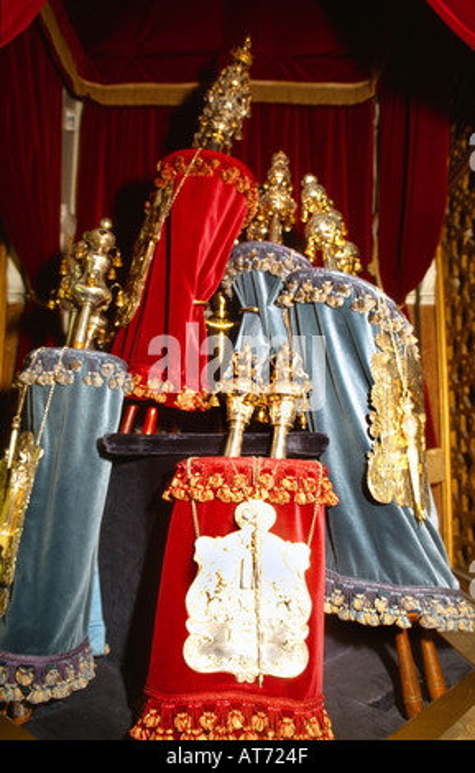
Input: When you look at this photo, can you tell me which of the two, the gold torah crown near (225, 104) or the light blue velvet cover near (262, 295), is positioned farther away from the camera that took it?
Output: gold torah crown
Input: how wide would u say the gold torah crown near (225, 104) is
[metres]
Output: 0.14
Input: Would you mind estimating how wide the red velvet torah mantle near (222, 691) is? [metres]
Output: 0.29
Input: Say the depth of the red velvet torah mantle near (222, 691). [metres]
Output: 1.02
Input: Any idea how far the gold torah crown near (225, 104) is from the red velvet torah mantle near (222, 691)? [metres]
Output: 1.60
